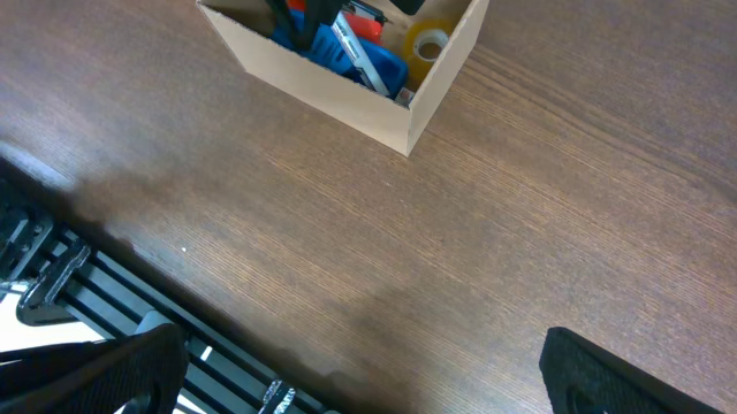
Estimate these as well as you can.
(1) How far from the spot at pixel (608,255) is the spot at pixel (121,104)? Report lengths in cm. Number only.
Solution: 49.8
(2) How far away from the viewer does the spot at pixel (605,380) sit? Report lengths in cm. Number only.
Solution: 7.1
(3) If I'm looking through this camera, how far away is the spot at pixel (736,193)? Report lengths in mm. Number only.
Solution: 322
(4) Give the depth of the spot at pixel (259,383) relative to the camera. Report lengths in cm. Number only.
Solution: 31.1
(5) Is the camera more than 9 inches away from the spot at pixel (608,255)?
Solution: Yes
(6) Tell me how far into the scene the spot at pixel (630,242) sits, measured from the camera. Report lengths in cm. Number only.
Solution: 32.2
